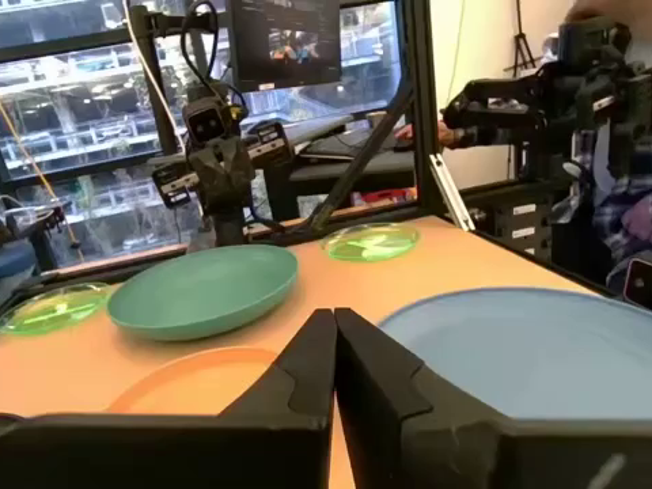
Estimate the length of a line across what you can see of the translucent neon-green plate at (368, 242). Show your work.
True size ≈ 15.2 cm
Opposite edges: (323, 243), (416, 243)
Size in the image = 416 - 323 = 93 px
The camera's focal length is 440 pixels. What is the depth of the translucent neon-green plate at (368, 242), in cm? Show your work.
Depth = focal length * true size / size in the image = 440 * 15.2 / 93 = 71.9 cm
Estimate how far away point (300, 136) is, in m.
1.173
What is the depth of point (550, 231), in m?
0.877
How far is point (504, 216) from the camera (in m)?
0.848
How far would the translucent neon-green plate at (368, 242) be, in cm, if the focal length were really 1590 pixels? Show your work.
Depth = focal length * true size / size in the image = 1590 * 15.2 / 93 = 259.9 cm
